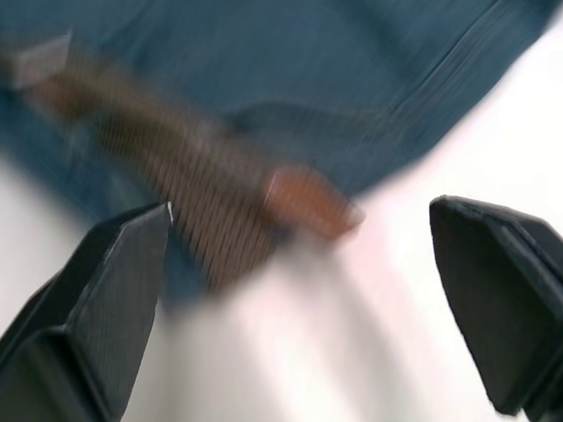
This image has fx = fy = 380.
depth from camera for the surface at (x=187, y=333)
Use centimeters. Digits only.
15.3
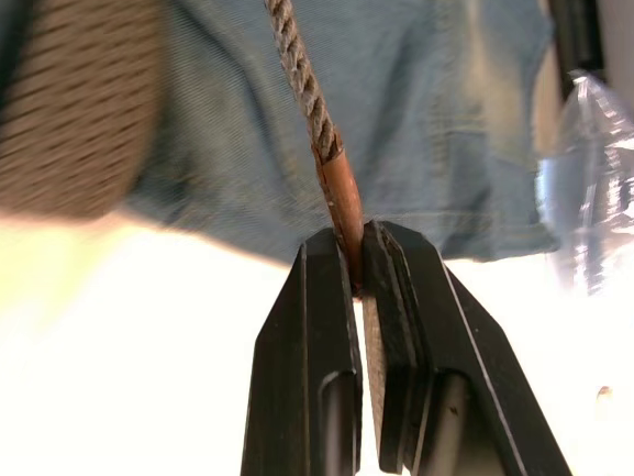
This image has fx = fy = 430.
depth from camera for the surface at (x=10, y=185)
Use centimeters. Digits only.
11.0
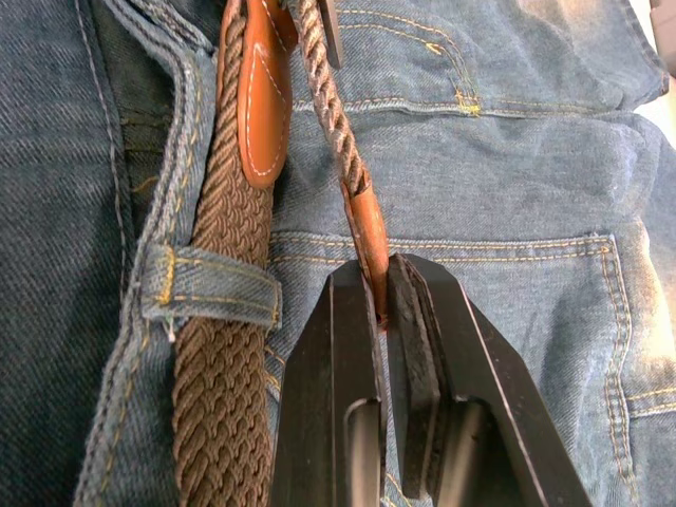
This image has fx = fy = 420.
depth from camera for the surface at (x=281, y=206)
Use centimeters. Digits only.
13.6
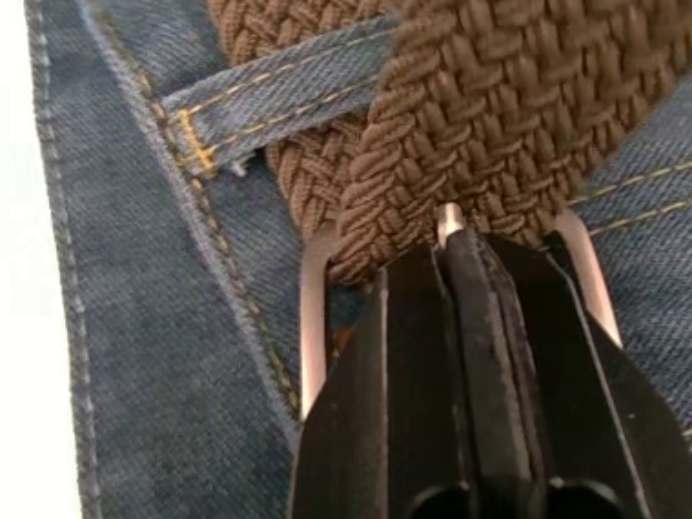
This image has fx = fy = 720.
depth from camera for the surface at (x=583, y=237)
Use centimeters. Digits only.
9.3
